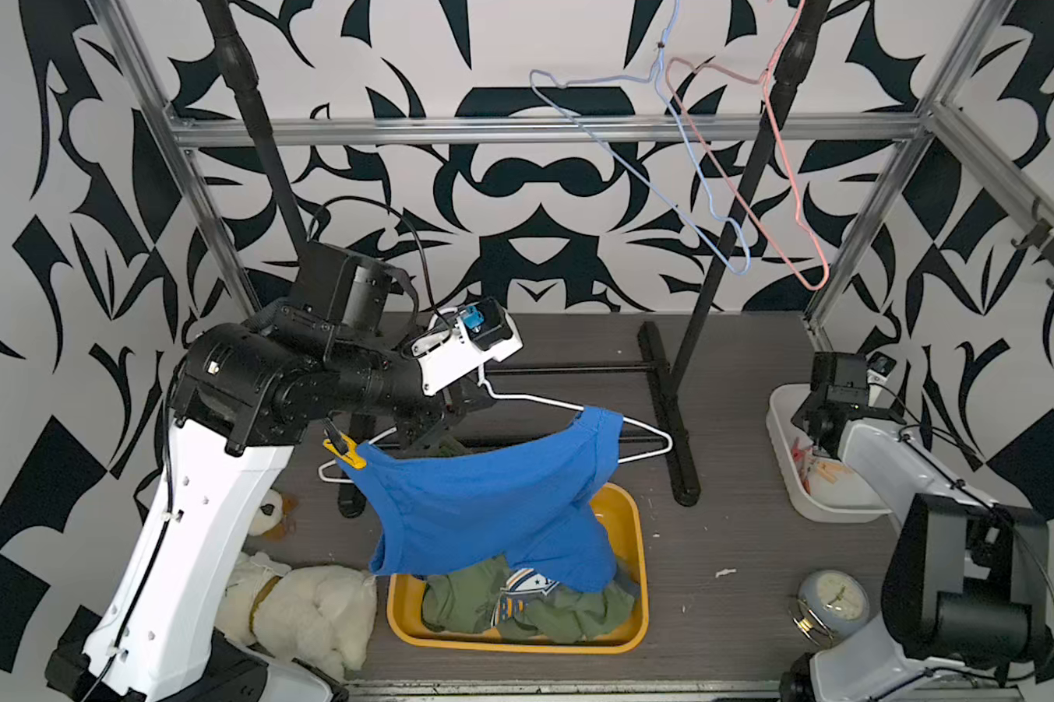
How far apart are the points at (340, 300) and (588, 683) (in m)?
0.66
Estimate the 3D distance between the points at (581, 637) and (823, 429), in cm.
40.6
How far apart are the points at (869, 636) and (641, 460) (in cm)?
27.1
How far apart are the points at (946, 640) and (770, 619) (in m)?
0.41
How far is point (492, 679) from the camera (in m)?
0.80
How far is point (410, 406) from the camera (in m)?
0.50
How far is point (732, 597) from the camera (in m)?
0.88
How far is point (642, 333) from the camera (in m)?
1.19
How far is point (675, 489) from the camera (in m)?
0.97
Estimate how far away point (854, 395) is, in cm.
73.1
